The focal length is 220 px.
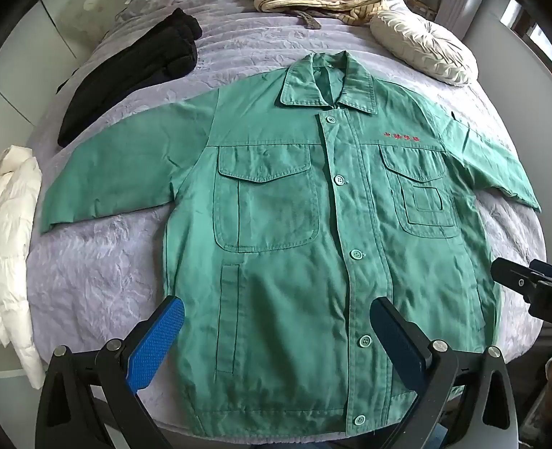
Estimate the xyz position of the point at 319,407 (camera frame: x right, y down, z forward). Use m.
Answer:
(0.050, 0.205, 0.184)

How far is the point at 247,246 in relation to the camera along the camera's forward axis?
0.875 ft

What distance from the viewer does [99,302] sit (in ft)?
0.784

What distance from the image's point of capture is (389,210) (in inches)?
10.87

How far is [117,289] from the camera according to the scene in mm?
248

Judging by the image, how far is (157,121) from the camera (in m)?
0.326

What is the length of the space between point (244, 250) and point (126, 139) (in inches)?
12.03

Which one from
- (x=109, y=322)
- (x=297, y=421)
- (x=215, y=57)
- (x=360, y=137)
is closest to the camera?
(x=297, y=421)

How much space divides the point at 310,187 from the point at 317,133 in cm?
9.6

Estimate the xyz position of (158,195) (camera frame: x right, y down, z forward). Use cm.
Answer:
(-17.0, -4.3, 28.9)

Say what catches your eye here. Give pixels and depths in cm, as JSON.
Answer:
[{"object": "lilac quilted bed", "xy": [92, 260], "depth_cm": 25.9}]

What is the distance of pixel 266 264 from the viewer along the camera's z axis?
0.828 ft

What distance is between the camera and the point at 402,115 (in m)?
0.326

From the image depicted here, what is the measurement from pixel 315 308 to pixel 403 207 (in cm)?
19.0

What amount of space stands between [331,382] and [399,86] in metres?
0.508

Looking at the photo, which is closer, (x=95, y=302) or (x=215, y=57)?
(x=95, y=302)

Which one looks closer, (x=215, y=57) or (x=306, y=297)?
(x=306, y=297)

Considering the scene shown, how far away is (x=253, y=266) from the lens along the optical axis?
253 millimetres
